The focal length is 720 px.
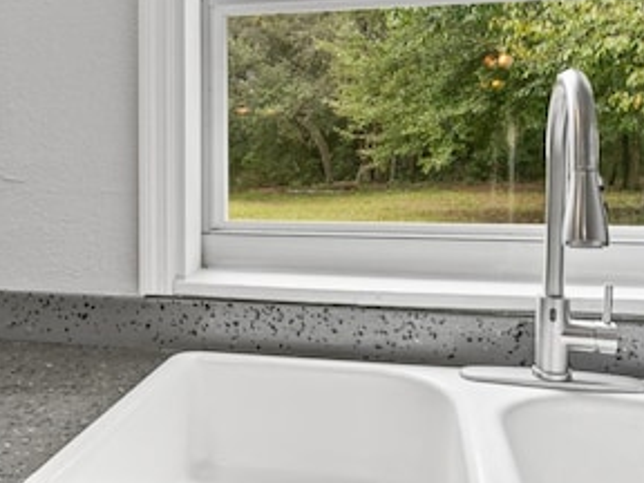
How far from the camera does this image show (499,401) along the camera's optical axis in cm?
106

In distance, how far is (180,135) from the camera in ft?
4.13

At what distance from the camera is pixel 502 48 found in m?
1.35

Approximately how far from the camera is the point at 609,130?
53.4 inches

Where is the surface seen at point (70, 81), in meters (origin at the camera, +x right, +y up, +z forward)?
(-0.46, 0.29, 1.26)

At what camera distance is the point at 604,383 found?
3.64ft

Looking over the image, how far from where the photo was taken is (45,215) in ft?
4.23

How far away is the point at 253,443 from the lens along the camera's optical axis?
3.84 feet

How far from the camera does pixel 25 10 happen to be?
125 cm

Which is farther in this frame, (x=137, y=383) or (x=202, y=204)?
(x=202, y=204)

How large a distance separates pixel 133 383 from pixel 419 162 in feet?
2.18

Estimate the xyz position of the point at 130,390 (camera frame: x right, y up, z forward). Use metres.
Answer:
(-0.28, -0.22, 1.06)

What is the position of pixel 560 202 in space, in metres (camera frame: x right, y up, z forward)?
(0.33, 0.06, 1.06)

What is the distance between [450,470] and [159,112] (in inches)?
28.6

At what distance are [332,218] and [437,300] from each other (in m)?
0.29

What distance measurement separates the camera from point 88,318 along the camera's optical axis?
129cm

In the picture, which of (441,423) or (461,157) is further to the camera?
(461,157)

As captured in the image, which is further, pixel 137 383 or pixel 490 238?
pixel 490 238

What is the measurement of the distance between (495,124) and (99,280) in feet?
2.57

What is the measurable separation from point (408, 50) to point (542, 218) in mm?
391

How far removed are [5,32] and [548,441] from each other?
113cm
